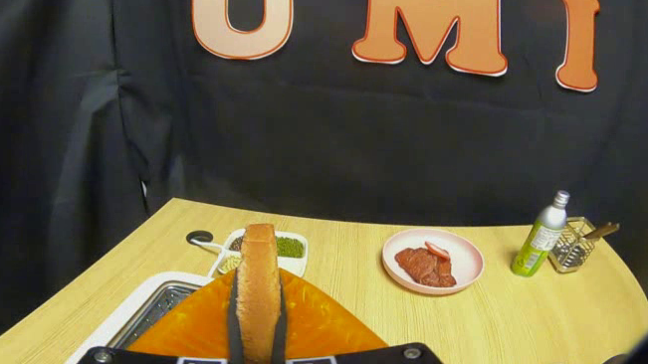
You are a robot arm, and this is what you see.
Input: How much distance separates the camera from the metal tray at (x=150, y=309)?
[A] 13.9 inches [B] 9.8 inches [C] 6.9 inches
Output: B
Input: The orange mat at (x=324, y=324) is less than 10 inches from camera, true?
[A] No [B] Yes
Output: B
Input: how far away is the surface at (x=434, y=211) from the camera in this shot
[A] 32.1 inches [B] 16.0 inches [C] 64.5 inches [D] 7.9 inches
Output: A
